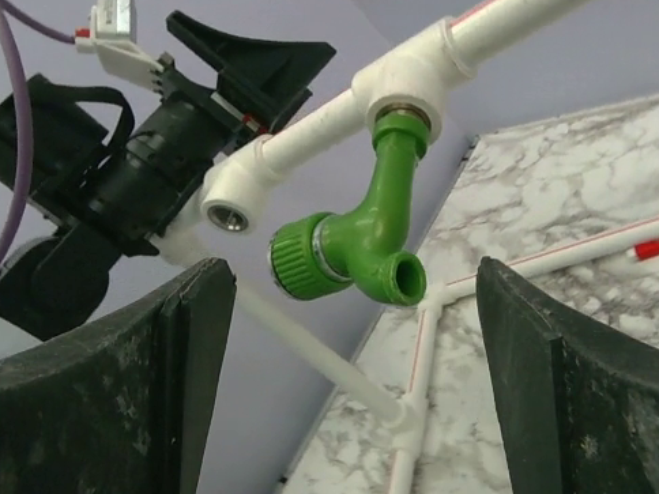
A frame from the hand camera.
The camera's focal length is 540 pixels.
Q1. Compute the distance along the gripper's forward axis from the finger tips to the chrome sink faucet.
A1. No chrome sink faucet in view, so I can't say.

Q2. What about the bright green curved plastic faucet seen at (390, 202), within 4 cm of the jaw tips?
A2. nope

